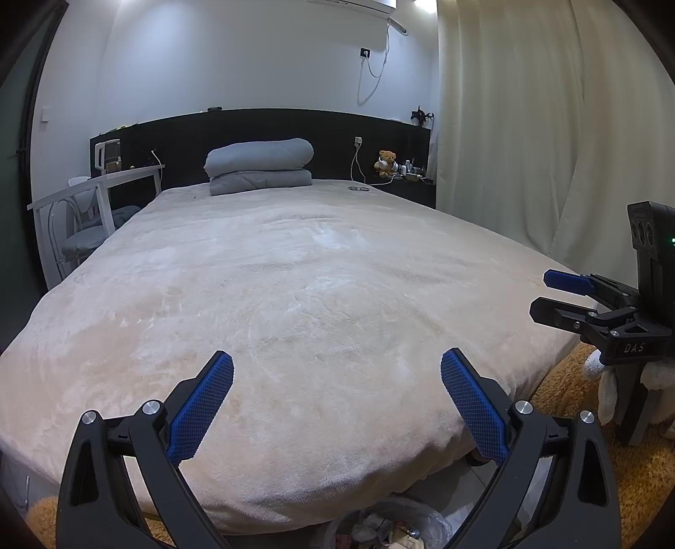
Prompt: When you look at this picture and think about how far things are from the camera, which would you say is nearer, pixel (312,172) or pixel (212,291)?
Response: Between pixel (312,172) and pixel (212,291), the one that comes first in depth is pixel (212,291).

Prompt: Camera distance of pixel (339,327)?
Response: The camera is separated from pixel (339,327) by 0.34 m.

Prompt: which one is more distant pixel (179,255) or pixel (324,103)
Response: In terms of distance to the camera, between pixel (179,255) and pixel (324,103) the larger belongs to pixel (324,103).

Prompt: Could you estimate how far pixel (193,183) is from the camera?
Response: From where the picture was taken, pixel (193,183) is about 1.63 m away.

